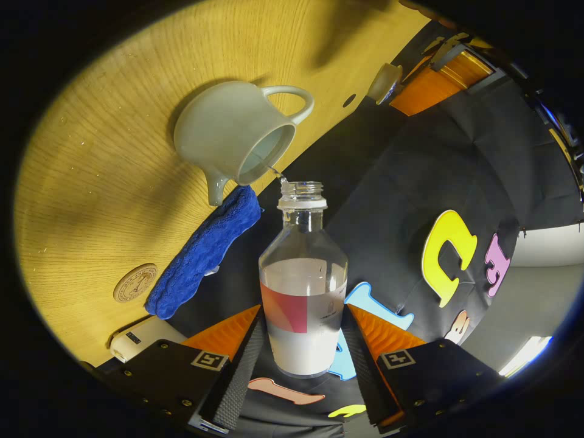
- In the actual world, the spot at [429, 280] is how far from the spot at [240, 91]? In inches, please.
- 25.0 in
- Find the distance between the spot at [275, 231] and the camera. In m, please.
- 0.453 m
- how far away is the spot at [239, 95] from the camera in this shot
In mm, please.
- 92 mm
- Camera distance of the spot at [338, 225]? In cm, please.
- 45.7 cm
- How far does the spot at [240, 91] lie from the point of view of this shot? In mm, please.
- 92 mm
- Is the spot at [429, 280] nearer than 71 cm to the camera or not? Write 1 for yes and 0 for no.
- 1
